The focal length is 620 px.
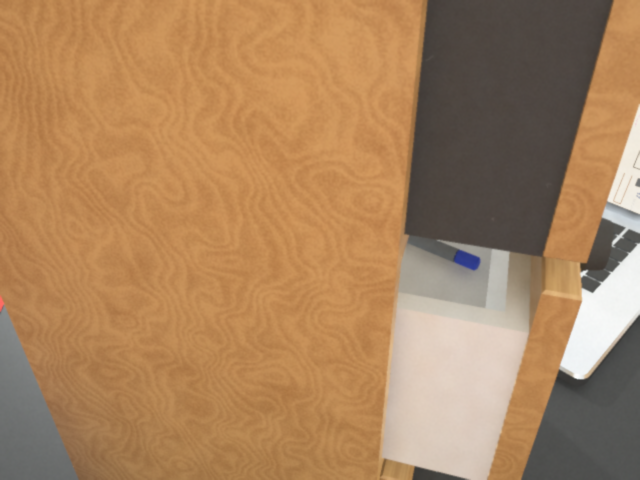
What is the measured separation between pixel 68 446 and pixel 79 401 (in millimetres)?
45

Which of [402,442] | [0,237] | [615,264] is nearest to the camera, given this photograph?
[0,237]

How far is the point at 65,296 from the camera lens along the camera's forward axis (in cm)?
23.5

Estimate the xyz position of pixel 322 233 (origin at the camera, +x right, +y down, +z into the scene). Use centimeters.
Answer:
(0.1, -0.2, 18.2)

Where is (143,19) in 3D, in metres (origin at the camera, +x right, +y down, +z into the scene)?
(-0.045, -0.056, 0.158)

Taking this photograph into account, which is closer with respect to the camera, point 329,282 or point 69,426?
point 329,282

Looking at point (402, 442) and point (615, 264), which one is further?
point (615, 264)

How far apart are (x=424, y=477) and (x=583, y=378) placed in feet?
0.476

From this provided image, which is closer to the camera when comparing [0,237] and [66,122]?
[66,122]

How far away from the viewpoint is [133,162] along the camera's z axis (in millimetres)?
187

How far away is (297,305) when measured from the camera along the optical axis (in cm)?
20.3

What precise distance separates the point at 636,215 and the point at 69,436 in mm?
540

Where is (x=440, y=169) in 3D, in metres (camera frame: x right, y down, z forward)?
(0.034, -0.020, 0.177)

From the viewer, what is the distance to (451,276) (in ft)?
1.171

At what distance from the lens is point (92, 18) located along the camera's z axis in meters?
0.161

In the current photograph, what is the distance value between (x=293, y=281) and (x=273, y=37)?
0.078 m

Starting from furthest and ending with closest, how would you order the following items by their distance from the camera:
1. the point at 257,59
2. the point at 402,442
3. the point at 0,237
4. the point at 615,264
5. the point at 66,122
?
the point at 615,264
the point at 402,442
the point at 0,237
the point at 66,122
the point at 257,59

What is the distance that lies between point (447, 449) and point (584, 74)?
0.161 meters

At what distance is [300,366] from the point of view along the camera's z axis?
8.70 inches

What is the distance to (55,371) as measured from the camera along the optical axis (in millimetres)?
269

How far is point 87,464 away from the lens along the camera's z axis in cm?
31.3

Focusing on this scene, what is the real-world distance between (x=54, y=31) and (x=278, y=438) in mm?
170

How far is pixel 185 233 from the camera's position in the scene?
7.80 inches
